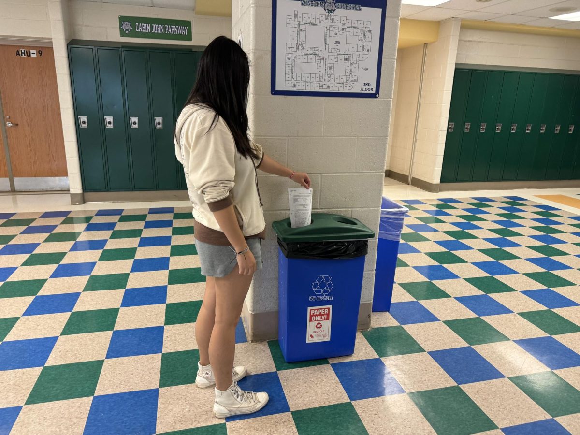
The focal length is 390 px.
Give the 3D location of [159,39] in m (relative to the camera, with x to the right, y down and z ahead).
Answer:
(-1.82, -2.49, 5.39)

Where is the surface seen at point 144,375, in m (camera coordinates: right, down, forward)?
(-0.76, 0.82, 2.01)

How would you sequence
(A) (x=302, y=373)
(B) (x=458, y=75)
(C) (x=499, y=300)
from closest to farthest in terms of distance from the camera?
1. (A) (x=302, y=373)
2. (C) (x=499, y=300)
3. (B) (x=458, y=75)

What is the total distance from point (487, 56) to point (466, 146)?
1507 mm

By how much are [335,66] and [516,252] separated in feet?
9.97

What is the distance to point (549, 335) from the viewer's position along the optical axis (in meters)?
2.49

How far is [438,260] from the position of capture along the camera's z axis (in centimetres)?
368

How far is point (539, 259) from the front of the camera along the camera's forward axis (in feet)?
12.4

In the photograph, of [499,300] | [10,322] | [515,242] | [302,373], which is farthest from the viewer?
[515,242]

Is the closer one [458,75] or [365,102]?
[365,102]

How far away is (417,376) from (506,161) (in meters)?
6.24

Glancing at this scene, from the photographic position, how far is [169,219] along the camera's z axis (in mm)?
4770

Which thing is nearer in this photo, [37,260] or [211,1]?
[37,260]

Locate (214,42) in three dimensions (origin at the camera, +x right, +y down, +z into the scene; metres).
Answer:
(-0.29, -0.66, 1.45)

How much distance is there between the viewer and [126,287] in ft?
9.79

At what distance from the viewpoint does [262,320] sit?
2.32 meters

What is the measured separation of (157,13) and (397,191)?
15.2ft

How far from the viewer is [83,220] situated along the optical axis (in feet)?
15.2

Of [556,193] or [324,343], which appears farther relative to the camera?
[556,193]

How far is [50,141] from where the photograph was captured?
19.1 feet

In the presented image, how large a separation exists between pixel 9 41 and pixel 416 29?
5967mm

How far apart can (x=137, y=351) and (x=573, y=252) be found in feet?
13.9

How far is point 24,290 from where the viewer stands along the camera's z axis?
9.46 ft
